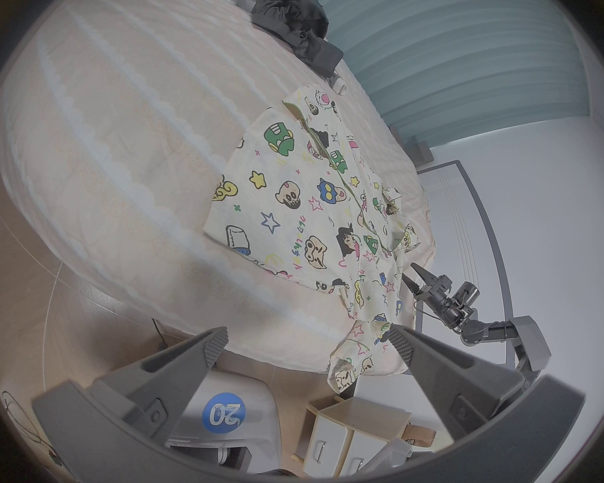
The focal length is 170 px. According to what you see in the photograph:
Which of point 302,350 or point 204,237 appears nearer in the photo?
point 204,237

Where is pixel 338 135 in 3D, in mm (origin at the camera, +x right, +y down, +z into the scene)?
(79, -233, 336)

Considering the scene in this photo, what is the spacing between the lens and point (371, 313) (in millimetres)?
271

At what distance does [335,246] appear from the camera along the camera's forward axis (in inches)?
10.30

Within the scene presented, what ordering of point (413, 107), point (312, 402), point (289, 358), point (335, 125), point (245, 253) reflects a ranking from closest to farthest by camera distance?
point (245, 253), point (289, 358), point (335, 125), point (312, 402), point (413, 107)

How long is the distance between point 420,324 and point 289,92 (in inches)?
38.48

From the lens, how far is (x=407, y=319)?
51.0 cm

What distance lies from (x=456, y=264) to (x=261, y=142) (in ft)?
3.235

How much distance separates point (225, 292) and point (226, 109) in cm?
21.0

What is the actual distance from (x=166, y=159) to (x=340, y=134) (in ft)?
1.135

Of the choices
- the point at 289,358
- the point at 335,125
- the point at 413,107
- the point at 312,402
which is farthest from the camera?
the point at 413,107

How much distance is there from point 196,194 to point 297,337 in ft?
0.651

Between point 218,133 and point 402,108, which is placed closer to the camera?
point 218,133

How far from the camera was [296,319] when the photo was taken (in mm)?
201

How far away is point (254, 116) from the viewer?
19.8cm

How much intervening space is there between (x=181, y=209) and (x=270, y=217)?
9.3cm

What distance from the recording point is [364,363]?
0.274 m

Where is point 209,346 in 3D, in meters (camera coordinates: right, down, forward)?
(-0.048, 0.053, 0.073)

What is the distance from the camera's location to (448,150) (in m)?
1.114

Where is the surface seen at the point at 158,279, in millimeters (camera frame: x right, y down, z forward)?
(-117, 30, 114)

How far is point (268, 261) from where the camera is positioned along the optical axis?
17.8 cm

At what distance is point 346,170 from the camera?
33.0 cm

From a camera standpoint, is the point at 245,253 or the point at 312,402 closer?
the point at 245,253
